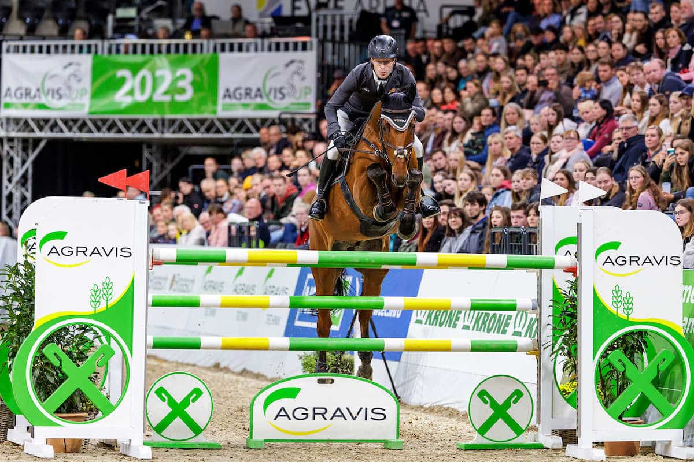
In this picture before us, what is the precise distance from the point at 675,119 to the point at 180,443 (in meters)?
8.25

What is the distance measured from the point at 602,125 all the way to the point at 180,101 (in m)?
13.9

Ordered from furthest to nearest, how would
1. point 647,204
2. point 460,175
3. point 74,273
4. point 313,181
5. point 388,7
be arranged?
point 388,7 → point 313,181 → point 460,175 → point 647,204 → point 74,273

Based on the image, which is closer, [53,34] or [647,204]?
[647,204]

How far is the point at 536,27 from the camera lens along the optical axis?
27.0 meters

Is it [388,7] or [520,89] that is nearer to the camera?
[520,89]

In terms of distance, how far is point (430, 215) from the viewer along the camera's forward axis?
1380cm

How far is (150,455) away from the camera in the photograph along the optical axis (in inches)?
400

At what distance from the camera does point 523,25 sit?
2705 cm

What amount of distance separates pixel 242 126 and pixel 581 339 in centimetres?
2486

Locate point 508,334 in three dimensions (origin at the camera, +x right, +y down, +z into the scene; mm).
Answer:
(1192, 764, 14406)

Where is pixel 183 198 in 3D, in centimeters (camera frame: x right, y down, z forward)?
(-260, -51, 3091)

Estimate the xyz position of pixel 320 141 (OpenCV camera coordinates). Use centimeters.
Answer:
(-41, -136, 2950)

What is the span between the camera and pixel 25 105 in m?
34.4

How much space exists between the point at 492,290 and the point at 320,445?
318 cm

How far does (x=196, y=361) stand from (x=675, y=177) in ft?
25.8

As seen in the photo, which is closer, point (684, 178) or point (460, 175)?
point (684, 178)

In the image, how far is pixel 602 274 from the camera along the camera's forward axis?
1087 cm

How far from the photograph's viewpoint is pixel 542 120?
21234 mm

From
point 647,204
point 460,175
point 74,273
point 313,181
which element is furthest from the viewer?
point 313,181

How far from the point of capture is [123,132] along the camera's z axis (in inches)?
1390

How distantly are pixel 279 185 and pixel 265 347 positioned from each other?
1465 centimetres

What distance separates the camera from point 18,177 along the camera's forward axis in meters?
36.3
